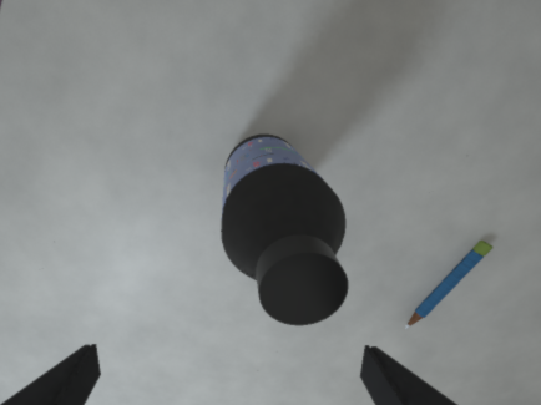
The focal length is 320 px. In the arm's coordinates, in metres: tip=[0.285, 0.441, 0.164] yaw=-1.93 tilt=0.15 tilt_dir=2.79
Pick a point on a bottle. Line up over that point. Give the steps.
Bottle: pixel (278, 214)
Spot straight below the gripper: (230, 198)
Gap right in the image ≈ 0.020 m
Gap up in the image ≈ 0.036 m, after correcting for the viewing angle (in raw pixels, the point is below the landing spot)
Image right, in the arm's axes = (cos(yaw), sin(yaw)) = (cos(-1.93), sin(-1.93)) = (-0.352, -0.936)
Image up, in the arm's axes = (-sin(yaw), cos(yaw)) = (0.936, -0.352)
Move = gap right * image right + gap up * image up = 0.020 * (-0.352, -0.936) + 0.036 * (0.936, -0.352) = (0.027, -0.031) m
New position = tip + move = (0.285, 0.441) + (0.027, -0.031) = (0.312, 0.410) m
Distance to move = sqrt(0.027^2 + (-0.031)^2) = 0.041 m
Lined up to begin with (within 0.02 m)? 0.041 >= 0.02, so no
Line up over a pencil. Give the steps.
Pencil: pixel (450, 281)
Spot straight below the gripper: (230, 198)
Gap right in the image ≈ 0.192 m
Gap up in the image ≈ -0.072 m
Image right, in the arm's axes = (cos(yaw), sin(yaw)) = (cos(-1.93), sin(-1.93)) = (-0.352, -0.936)
Image up, in the arm's axes = (-sin(yaw), cos(yaw)) = (0.936, -0.352)
Move = gap right * image right + gap up * image up = 0.192 * (-0.352, -0.936) + (-0.072) * (0.936, -0.352) = (-0.135, -0.154) m
New position = tip + move = (0.285, 0.441) + (-0.135, -0.154) = (0.150, 0.287) m
Distance to move = sqrt((-0.135)^2 + (-0.154)^2) = 0.205 m
Lined up to begin with (within 0.02 m)? 0.205 >= 0.02, so no
